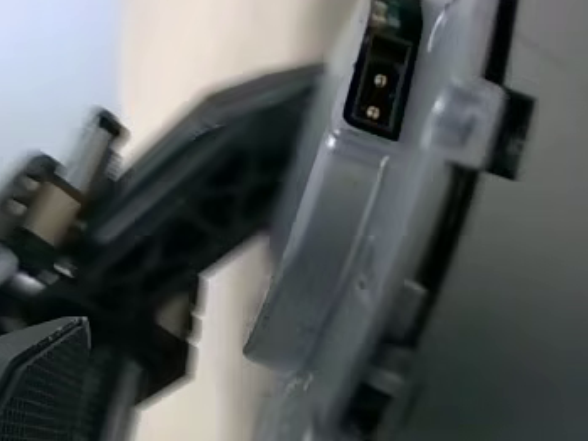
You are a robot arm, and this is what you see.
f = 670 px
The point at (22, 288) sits 139 mm from the camera.
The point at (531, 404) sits 67 mm from the camera.
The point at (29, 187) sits 142 mm from the camera.
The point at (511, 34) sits 70 mm from the camera.
